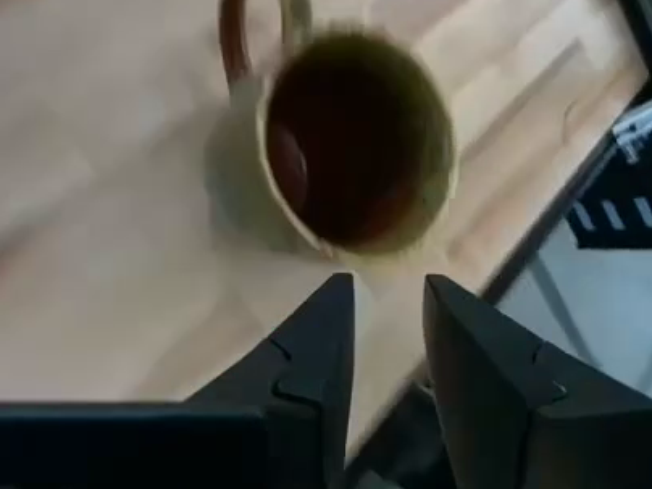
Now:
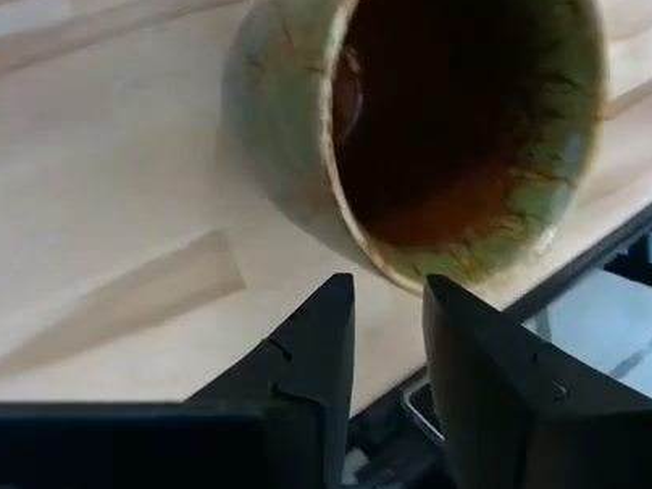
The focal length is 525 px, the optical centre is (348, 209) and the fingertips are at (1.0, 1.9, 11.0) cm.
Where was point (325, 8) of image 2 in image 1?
[249, 115]
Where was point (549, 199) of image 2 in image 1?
[441, 187]
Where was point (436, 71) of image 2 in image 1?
[346, 131]
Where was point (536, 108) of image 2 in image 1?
[408, 131]
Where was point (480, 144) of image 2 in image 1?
[389, 169]
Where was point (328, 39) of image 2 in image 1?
[256, 133]
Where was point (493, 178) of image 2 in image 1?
[404, 187]
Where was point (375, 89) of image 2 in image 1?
[311, 156]
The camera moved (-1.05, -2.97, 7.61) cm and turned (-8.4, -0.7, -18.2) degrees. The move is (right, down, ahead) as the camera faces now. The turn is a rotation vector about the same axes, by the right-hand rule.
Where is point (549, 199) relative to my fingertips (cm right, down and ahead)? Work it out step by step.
Same point in image 1: (441, 187)
Lens distortion: small
With the camera's turn undone = (441, 187) rotated by (8.4, 0.7, 18.2) degrees = (463, 142)
Shift in x = 463 - 549 = -86 px
Pixels from centre = 463 - 348 = 115 px
Depth = (focal length · move right - pixels from centre · move ahead) / shift = (525 · (-1.05) - 115 · 7.61) / (-86) = (-551.25 - 875.15) / (-86) = -1426.4 / (-86) = 16.6 cm
Right of the camera = (x - centre x) · depth / focal length = (549 - 348) · 16.6 / 525 = 6.4 cm
Down from the camera = (y - centre y) · depth / focal length = (199 - 209) · 16.6 / 525 = -0.3 cm
From the fingertips = (right, down, depth) - fingertips = (6.4, -0.3, 16.6) - (1.0, 1.9, 11.0) = (5.4, -2.2, 5.6) cm
Would the fingertips close on that exact spot? no
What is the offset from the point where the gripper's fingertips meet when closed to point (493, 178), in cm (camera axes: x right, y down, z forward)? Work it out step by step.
Same point in image 1: (404, 187)
Lens distortion: small
With the camera's turn undone = (404, 187) rotated by (8.4, 0.7, 18.2) degrees = (428, 130)
Shift in x = 428 - 493 = -65 px
Pixels from centre = 428 - 348 = 80 px
Depth = (focal length · move right - pixels from centre · move ahead) / shift = (525 · (-1.05) - 80 · 7.61) / (-65) = (-551.25 - 608.8) / (-65) = -1160.05 / (-65) = 17.8 cm
Right of the camera = (x - centre x) · depth / focal length = (493 - 348) · 17.8 / 525 = 4.9 cm
Down from the camera = (y - centre y) · depth / focal length = (178 - 209) · 17.8 / 525 = -1.1 cm
From the fingertips = (right, down, depth) - fingertips = (4.9, -1.1, 17.8) - (1.0, 1.9, 11.0) = (3.9, -3.0, 6.8) cm
Would the fingertips close on that exact spot? no
